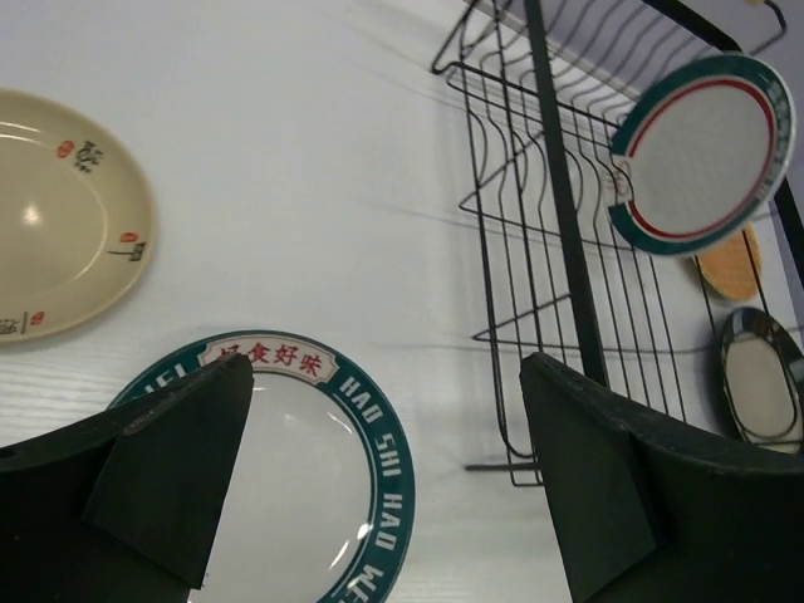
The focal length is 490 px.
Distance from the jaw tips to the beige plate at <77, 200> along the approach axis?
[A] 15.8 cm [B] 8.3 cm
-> A
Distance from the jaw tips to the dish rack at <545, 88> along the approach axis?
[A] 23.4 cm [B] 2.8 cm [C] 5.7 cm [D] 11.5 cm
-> A
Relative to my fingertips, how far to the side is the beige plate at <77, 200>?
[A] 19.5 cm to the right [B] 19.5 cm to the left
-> B
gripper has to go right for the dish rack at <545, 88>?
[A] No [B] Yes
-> B
